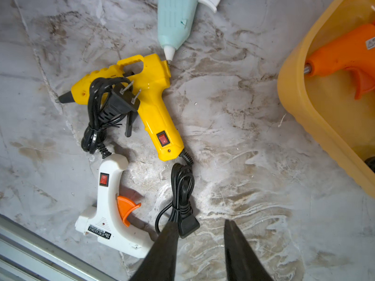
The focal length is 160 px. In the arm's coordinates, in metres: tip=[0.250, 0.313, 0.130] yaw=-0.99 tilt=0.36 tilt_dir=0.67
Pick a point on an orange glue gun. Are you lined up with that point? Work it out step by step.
Orange glue gun: pixel (373, 61)
Spot straight below the gripper: (205, 170)
Error right in the picture ~ 0.178 m
Error up in the picture ~ 0.121 m
Picture right, in the arm's axes = (cos(yaw), sin(yaw)) = (cos(-0.99), sin(-0.99)) = (0.549, -0.836)
Picture up, in the arm's axes = (-sin(yaw), cos(yaw)) = (0.836, 0.549)
Move = error right * picture right + error up * picture up = 0.178 * (0.549, -0.836) + 0.121 * (0.836, 0.549) = (0.199, -0.082) m
Target = tip + move = (0.250, 0.313) + (0.199, -0.082) = (0.449, 0.231) m
Distance to move = sqrt(0.199**2 + (-0.082)**2) = 0.215 m
Lined up (within 0.02 m)? 0.215 >= 0.02, so no
